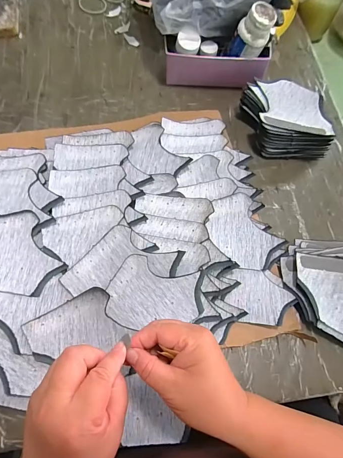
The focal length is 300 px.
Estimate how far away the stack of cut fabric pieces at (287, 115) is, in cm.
46.9
